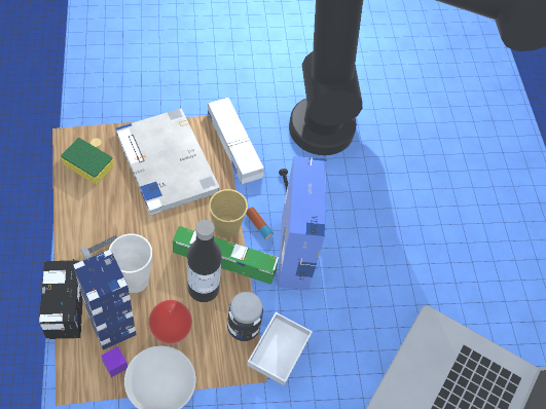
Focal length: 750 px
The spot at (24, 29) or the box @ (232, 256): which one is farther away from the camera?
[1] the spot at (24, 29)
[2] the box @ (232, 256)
[1] the spot at (24, 29)
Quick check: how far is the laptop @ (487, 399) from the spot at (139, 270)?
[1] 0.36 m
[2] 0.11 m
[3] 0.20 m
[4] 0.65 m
[4] 0.65 m
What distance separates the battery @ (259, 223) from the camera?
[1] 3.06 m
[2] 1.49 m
[2] 1.49 m
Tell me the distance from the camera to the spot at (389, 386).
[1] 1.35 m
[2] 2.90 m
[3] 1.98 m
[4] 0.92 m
[1] 1.35 m
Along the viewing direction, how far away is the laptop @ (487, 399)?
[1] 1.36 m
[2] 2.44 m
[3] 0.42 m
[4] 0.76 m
[1] 1.36 m
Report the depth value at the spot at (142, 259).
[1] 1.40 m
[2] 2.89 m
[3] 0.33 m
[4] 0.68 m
[1] 1.40 m
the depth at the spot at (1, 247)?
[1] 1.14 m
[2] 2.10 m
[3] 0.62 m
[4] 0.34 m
[2] 2.10 m
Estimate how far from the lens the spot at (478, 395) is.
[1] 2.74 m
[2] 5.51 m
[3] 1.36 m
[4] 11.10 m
[3] 1.36 m
